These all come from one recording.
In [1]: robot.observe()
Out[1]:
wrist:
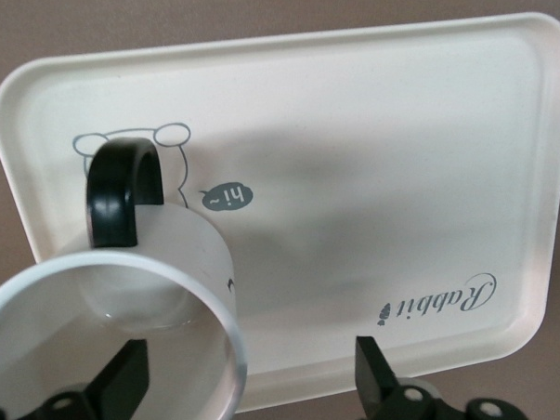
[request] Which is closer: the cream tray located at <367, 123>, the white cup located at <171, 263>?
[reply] The white cup is nearer the lens.
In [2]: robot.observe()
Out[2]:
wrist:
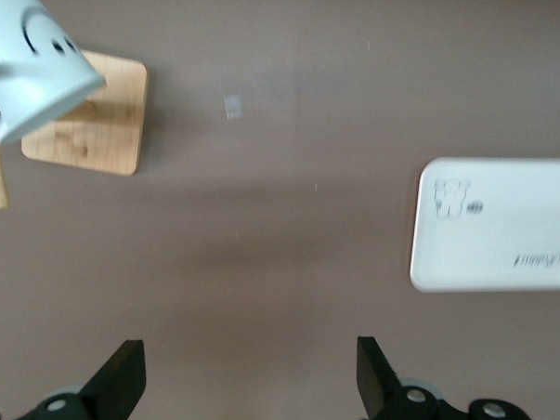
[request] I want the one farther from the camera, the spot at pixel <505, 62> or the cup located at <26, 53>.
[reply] The spot at pixel <505, 62> is the farther one.
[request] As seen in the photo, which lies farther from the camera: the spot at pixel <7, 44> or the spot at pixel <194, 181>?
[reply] That's the spot at pixel <194, 181>.
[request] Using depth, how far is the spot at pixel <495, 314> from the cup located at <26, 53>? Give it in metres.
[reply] Around 0.747 m.
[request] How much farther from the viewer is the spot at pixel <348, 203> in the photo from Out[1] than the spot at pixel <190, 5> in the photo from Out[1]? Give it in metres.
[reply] Approximately 0.040 m.
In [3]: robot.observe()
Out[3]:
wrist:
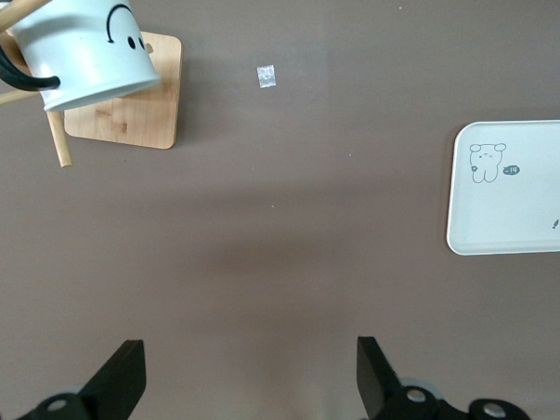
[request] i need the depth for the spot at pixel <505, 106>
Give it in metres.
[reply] Somewhere near 0.560 m.
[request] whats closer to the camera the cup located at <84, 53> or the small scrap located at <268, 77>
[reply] I'd say the cup.
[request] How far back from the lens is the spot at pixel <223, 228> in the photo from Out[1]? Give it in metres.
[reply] Depth: 0.206 m.
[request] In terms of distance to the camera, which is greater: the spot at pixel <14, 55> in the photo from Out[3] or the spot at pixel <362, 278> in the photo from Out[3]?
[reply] The farther one is the spot at pixel <362, 278> in the photo from Out[3].
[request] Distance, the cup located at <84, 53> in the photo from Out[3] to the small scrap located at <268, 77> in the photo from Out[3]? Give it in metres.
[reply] 0.314 m or so.
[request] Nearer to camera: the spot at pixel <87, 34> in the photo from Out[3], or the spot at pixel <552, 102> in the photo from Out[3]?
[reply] Closer: the spot at pixel <87, 34> in the photo from Out[3]
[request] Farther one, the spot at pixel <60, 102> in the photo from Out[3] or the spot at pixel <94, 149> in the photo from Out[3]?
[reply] The spot at pixel <94, 149> in the photo from Out[3], I'd say.
